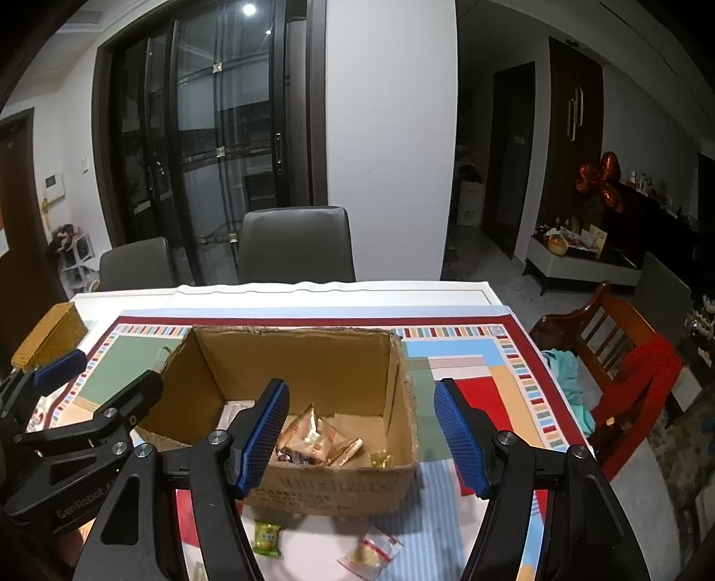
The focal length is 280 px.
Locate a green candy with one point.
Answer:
(267, 539)

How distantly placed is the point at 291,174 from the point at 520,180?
223.9 centimetres

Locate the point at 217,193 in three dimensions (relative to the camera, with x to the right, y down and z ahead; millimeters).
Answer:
(-803, -639, 1294)

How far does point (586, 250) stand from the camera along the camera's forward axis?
5.622 ft

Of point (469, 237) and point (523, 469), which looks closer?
point (523, 469)

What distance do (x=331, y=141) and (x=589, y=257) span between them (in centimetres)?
222.8

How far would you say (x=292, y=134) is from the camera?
112.5 centimetres

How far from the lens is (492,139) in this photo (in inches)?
98.80

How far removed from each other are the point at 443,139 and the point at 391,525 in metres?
1.35

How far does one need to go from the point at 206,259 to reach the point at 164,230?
38.0 centimetres

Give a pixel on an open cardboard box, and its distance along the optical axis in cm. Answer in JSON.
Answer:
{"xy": [339, 491], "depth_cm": 17.2}

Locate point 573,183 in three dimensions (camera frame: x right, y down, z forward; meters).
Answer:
(1.846, -1.079, 1.689)

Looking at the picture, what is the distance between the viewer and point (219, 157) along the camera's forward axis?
1174 mm

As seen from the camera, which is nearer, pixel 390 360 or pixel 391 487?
pixel 391 487

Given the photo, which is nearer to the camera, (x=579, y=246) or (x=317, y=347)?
(x=317, y=347)

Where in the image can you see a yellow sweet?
(371,551)

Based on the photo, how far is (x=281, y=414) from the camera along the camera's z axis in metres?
0.10

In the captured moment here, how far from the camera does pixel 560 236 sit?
1.73 metres

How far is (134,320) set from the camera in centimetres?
52.0

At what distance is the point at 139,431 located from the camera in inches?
6.05
